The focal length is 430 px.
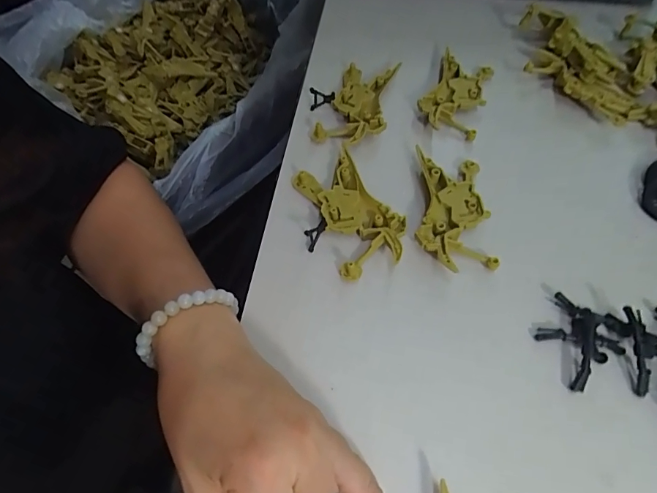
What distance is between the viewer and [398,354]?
10.91 inches

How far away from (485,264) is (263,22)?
0.666 meters

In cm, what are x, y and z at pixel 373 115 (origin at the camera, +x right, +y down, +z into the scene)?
(3.6, -10.4, 34.4)

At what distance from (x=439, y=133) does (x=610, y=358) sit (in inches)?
7.73

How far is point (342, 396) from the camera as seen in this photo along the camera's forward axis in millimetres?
285

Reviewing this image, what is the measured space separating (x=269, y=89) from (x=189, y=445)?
0.483 meters

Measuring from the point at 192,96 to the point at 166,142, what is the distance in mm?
135

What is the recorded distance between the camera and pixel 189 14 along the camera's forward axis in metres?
0.780

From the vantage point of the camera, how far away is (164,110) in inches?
25.71

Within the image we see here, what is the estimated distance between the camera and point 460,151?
0.350 metres

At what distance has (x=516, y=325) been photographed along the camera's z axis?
10.34 inches

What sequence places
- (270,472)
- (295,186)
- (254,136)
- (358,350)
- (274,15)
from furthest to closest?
(274,15), (254,136), (295,186), (358,350), (270,472)

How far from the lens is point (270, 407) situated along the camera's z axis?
186 mm

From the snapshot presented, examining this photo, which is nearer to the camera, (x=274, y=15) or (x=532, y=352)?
(x=532, y=352)

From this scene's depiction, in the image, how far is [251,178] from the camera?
507mm

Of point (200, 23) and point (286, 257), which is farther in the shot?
point (200, 23)

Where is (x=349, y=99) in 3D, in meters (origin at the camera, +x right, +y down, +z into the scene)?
(0.017, -0.122, 0.359)

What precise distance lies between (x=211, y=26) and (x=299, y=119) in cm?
49.7

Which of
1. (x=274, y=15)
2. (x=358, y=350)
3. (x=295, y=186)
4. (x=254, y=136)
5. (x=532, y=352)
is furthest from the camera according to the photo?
(x=274, y=15)

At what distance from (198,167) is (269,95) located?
0.492 ft

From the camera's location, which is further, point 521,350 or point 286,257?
point 286,257

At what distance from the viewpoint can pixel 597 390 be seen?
0.792ft

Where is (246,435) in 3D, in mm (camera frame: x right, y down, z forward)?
(-33, 75, 173)
